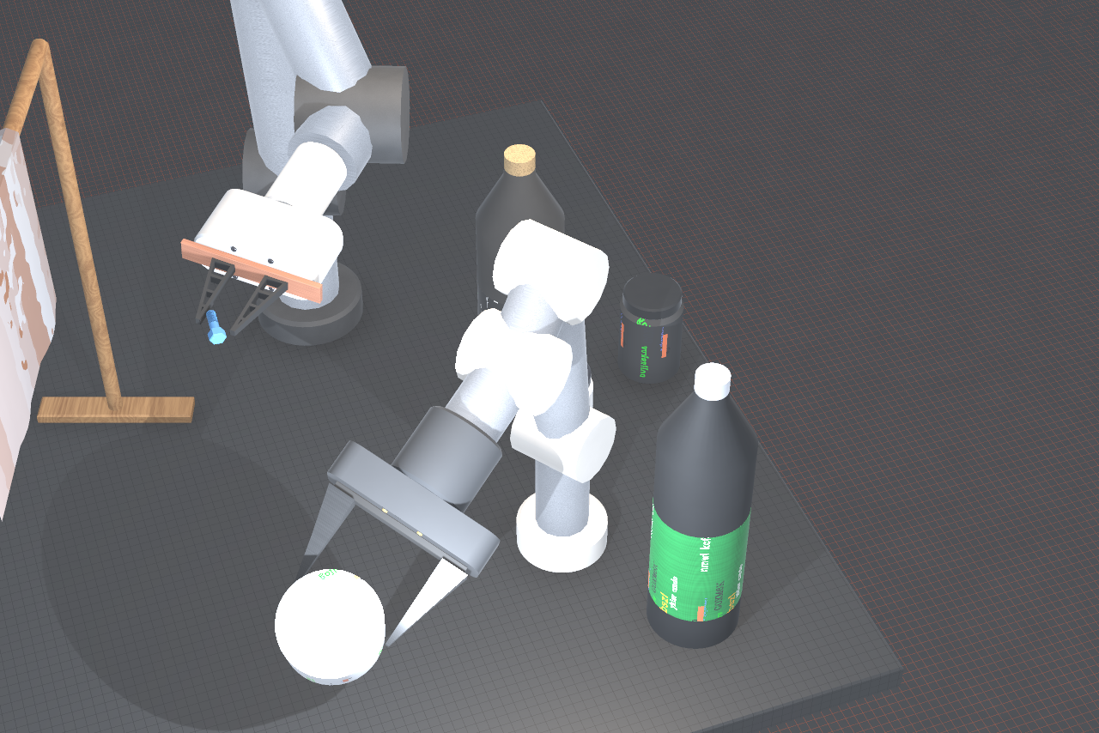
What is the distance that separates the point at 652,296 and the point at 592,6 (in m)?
2.203

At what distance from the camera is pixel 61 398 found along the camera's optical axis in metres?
2.024

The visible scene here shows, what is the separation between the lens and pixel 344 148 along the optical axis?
1.699 m

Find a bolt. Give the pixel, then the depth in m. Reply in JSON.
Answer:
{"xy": [215, 330], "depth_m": 1.576}

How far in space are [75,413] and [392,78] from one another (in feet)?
1.782

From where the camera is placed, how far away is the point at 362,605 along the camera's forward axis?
1519 mm

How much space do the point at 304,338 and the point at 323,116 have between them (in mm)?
428

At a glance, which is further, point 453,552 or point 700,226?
point 700,226

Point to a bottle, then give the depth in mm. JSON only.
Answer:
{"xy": [701, 514], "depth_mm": 1674}

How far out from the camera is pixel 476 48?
3975 millimetres

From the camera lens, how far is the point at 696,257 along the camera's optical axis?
3489mm

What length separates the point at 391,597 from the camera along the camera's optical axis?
1.843 metres

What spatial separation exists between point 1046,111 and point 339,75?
7.937ft

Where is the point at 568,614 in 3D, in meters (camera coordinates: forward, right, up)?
(1.829, 0.018, -0.236)

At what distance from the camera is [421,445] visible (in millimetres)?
1574

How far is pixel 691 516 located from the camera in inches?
66.05

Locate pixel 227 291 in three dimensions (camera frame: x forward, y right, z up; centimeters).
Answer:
(216.8, -36.2, 8.5)

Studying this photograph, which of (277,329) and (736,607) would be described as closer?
(736,607)

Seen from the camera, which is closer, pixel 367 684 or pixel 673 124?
pixel 367 684
